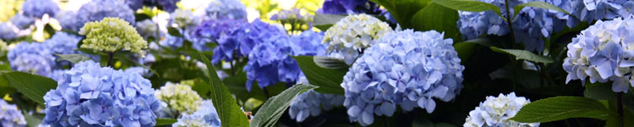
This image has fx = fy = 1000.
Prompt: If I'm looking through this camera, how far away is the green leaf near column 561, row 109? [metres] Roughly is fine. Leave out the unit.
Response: 1.2

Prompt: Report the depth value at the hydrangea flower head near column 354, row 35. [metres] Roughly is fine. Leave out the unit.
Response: 1.5

